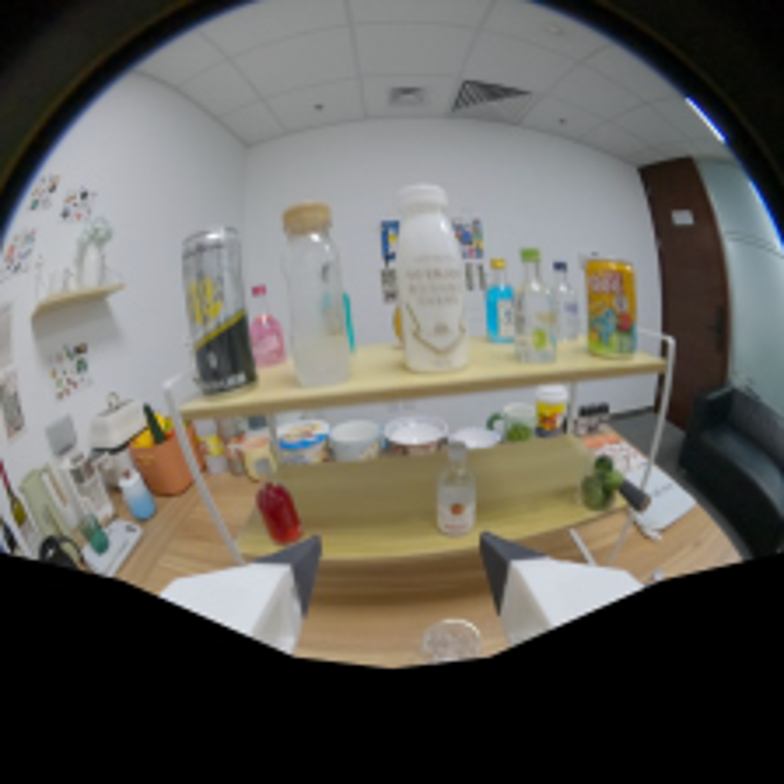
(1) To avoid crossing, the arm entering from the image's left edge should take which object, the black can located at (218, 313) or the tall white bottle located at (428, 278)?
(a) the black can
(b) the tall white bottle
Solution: (a) the black can
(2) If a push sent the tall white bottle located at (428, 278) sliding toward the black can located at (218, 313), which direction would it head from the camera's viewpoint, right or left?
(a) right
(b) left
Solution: (b) left
